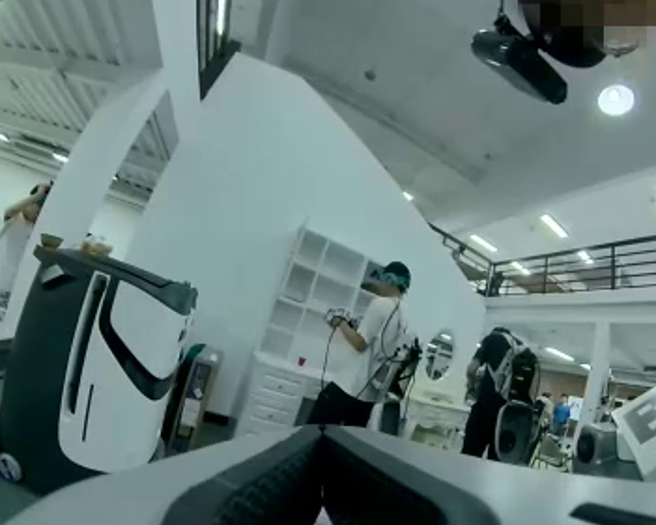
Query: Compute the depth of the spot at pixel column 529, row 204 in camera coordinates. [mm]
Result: Roughly 5606 mm.
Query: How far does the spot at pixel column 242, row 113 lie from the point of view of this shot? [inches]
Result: Roughly 102.6 in.
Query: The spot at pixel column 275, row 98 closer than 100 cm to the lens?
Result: Nope.
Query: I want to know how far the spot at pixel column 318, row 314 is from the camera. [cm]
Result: Roughly 237.3 cm.
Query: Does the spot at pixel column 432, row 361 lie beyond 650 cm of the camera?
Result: Nope.
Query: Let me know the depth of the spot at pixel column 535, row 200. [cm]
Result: Roughly 549.9 cm.
